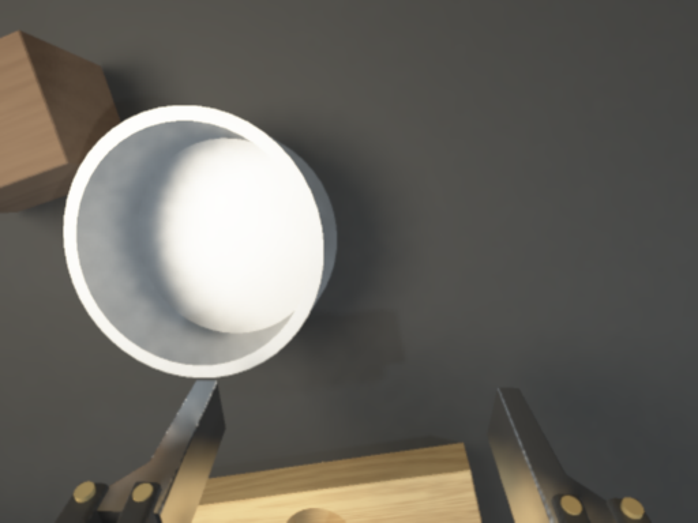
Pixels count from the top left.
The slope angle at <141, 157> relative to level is 88 degrees.
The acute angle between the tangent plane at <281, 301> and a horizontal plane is 0 degrees.
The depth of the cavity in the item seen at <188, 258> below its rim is 37mm.
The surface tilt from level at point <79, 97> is 90 degrees.
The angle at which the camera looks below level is 79 degrees.
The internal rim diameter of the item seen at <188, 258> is 95mm.
